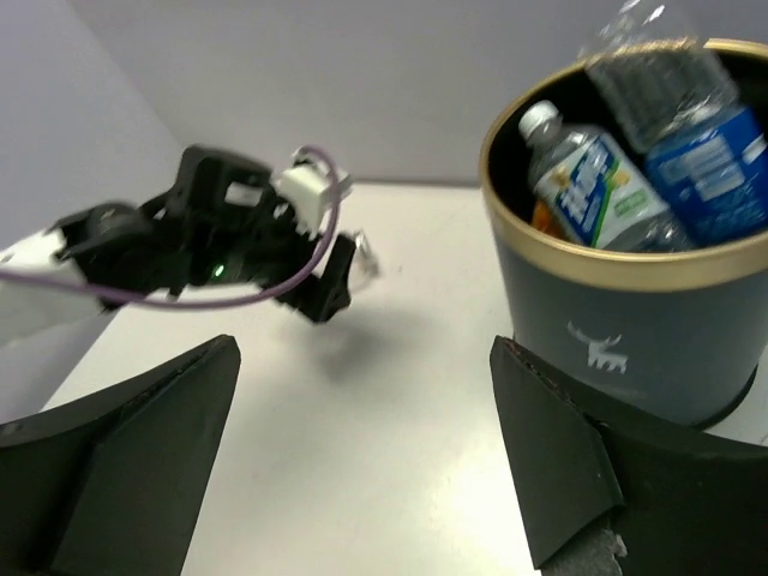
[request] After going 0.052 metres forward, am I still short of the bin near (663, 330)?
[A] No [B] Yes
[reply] B
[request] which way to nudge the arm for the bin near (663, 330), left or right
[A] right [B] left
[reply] A
